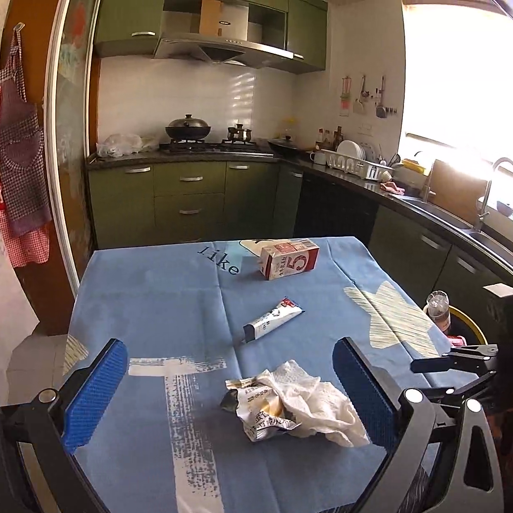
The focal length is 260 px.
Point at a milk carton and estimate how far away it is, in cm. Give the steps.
Pixel: (289, 258)
Edge pixels: (285, 241), (293, 274)
Span in pixels = √((293 - 285)² + (274 - 241)²) = 34 px
Physical span ≈ 6.5 cm
Distance from the camera = focal length · physical span / span in pixels = 260 · 6.5 / 34 = 49.7 cm
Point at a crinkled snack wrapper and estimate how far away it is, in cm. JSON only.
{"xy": [256, 409], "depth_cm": 21.6}
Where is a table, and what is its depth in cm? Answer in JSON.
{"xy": [155, 289], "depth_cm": 40.6}
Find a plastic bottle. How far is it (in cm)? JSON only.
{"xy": [438, 306], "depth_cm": 43.0}
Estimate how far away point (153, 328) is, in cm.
33.8
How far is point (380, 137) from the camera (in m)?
1.327
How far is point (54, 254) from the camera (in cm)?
89.3
